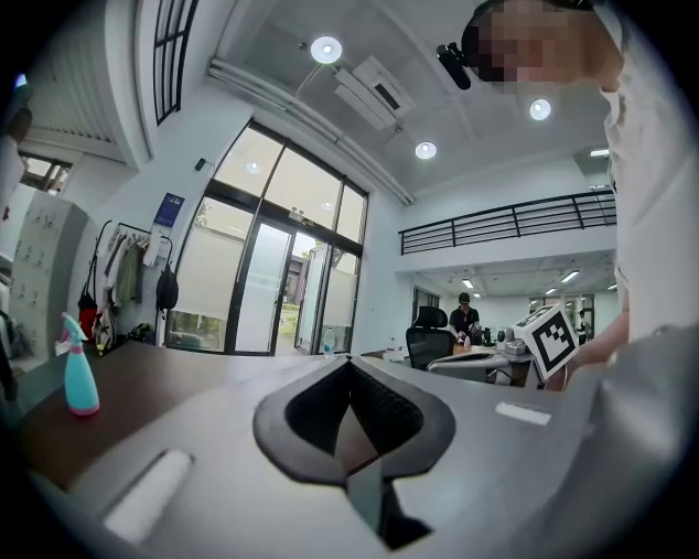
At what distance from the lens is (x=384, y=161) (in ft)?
14.103

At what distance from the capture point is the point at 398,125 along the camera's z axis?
3.135 metres

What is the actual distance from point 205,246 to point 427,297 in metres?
6.813

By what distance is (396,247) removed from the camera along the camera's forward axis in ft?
15.415

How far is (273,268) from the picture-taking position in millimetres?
2707

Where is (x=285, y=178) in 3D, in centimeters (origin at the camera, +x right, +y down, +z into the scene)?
(-125.4, -197.2, 282.8)

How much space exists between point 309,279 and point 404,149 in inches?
171.58

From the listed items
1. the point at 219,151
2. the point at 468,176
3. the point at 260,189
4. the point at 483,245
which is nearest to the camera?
the point at 219,151

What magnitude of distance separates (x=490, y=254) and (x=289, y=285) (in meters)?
4.208

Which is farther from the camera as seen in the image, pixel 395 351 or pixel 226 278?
pixel 395 351

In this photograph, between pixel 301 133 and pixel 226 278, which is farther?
pixel 301 133

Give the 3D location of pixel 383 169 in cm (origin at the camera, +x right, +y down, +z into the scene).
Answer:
(87.0, -285.3, 380.3)

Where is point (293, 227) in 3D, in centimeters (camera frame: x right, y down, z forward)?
(-102.9, -95.8, 292.3)

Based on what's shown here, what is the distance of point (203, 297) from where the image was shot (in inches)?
76.61

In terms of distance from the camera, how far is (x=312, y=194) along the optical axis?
3.258 m

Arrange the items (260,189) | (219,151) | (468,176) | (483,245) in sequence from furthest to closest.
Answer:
(468,176)
(483,245)
(260,189)
(219,151)

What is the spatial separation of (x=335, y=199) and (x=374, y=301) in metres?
2.616

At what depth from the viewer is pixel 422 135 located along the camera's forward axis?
10.719ft

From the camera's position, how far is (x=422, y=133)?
3.241 meters

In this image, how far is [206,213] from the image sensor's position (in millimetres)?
1958

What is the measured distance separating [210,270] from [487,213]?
5518 millimetres

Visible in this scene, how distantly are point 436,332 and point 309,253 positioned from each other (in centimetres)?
305.6
